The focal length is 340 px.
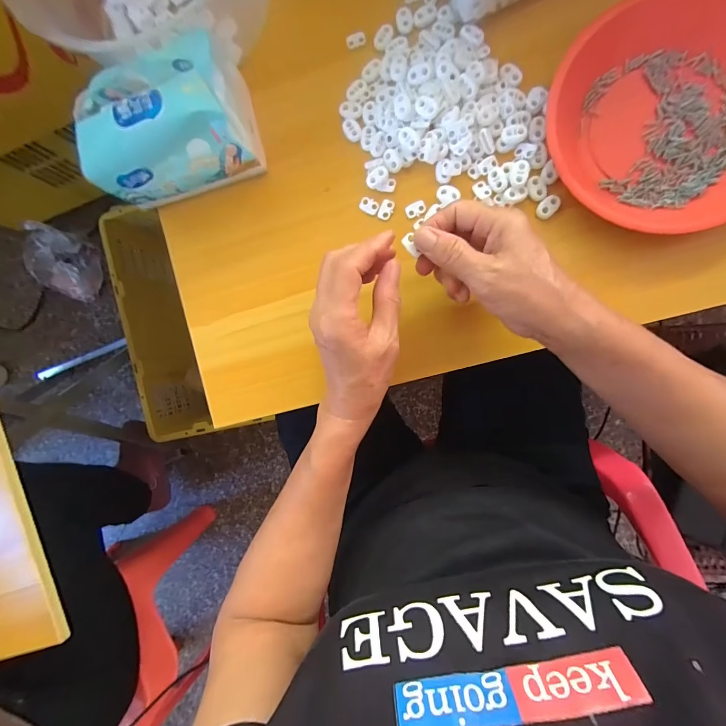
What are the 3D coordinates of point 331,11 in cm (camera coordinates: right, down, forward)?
(-3.9, -42.7, 41.7)

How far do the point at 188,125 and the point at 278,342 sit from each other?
0.665 ft

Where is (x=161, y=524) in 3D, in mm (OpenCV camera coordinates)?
(-573, 459, 976)

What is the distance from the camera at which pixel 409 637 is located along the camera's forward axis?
188 millimetres

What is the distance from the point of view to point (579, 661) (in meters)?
0.16

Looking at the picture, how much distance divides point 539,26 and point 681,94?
0.16 meters

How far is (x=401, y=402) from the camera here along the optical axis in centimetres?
86.9

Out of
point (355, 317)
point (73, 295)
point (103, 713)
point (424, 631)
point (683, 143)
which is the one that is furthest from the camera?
point (73, 295)

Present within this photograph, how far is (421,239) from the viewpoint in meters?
0.26

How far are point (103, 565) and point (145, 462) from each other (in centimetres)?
27.7

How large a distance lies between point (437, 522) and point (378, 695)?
163 millimetres

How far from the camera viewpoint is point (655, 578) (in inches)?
7.26

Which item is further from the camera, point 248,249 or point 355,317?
point 248,249

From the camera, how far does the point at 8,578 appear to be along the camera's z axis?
46.8 cm

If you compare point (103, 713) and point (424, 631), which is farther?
point (103, 713)

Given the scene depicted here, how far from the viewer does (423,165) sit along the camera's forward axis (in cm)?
32.8

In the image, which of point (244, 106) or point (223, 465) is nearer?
point (244, 106)

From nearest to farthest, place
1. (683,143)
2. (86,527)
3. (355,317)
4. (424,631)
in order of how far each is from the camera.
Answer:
(424,631)
(355,317)
(683,143)
(86,527)

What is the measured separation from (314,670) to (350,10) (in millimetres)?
647

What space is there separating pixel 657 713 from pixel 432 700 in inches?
3.63

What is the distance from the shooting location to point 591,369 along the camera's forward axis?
0.862 feet

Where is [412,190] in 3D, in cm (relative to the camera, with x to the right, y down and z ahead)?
(4.8, -16.7, 33.2)

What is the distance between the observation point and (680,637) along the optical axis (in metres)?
0.16
